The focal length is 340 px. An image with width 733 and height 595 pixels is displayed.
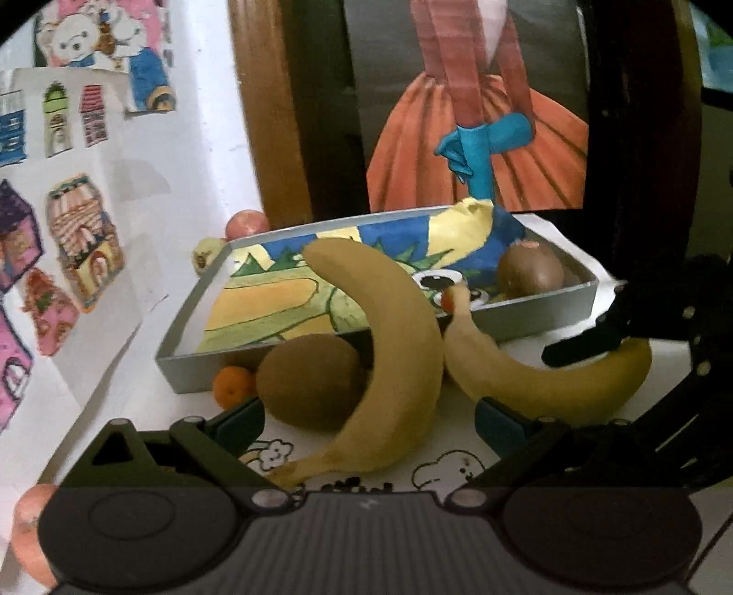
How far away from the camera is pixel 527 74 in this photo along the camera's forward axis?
1.848 feet

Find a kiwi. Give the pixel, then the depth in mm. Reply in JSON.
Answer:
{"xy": [312, 385], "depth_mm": 177}

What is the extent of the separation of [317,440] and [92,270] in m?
0.217

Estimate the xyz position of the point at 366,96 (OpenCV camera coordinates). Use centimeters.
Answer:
(-0.5, -45.4, 58.9)

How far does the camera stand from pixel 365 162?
67.1cm

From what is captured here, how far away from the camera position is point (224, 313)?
31.8 centimetres

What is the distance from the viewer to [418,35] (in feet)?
1.696

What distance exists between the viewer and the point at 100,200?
0.210 meters

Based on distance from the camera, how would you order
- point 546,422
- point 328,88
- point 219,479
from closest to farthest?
point 219,479, point 546,422, point 328,88

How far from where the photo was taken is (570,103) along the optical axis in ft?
1.963

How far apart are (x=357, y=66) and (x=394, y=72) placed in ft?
0.250

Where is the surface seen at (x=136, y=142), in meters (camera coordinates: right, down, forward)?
(-0.242, -0.183, 0.256)

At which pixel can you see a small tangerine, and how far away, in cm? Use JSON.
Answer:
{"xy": [234, 387], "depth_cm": 20.2}

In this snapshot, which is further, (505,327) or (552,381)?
(505,327)

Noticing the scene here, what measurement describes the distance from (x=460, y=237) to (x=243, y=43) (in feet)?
1.406

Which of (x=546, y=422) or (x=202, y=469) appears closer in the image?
(x=202, y=469)

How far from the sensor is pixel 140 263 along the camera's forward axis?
0.273 meters

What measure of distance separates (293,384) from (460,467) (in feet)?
0.326

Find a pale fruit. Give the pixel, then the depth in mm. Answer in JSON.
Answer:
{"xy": [206, 256], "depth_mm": 381}

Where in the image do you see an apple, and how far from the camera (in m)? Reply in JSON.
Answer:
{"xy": [248, 224], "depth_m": 0.435}

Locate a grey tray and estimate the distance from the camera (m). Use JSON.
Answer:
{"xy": [193, 371], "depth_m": 0.221}

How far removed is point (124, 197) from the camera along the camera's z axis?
0.247 metres
